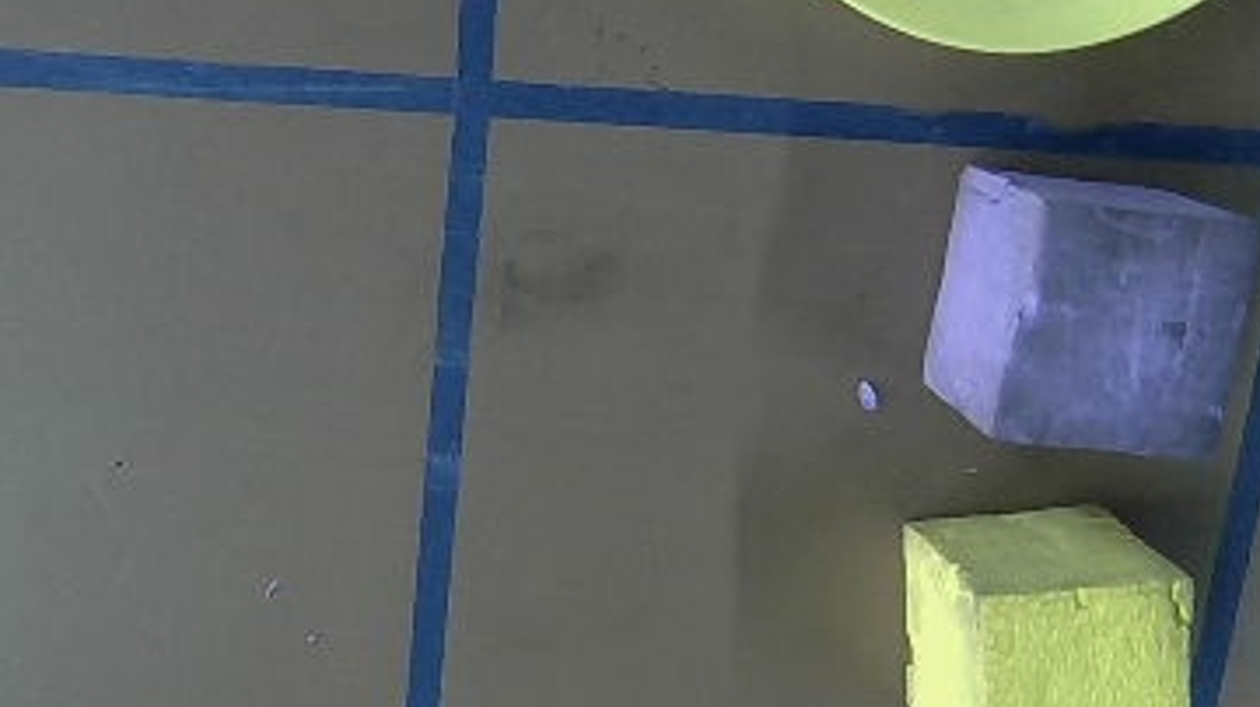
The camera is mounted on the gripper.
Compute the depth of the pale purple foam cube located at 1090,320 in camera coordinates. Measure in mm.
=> 400
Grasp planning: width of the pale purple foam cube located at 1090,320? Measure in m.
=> 0.075
